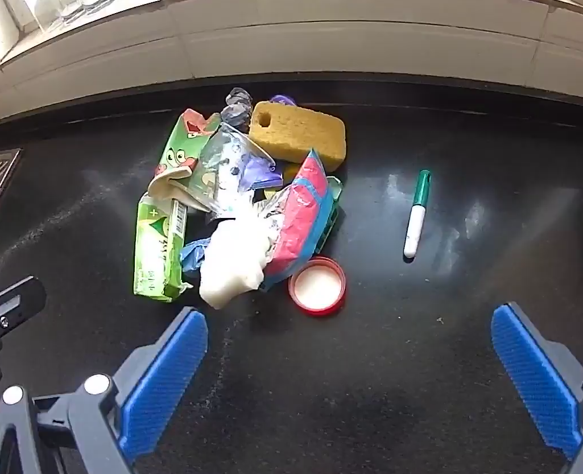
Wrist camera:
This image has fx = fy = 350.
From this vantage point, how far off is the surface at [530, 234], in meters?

Around 0.295 m.

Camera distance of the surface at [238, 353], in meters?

I'd say 0.304 m.

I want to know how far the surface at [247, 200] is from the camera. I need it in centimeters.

About 33.1 cm.

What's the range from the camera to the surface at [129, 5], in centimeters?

That's 34.7 cm.

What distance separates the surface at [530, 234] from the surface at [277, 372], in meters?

~0.281 m

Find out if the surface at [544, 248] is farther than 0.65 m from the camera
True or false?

False.

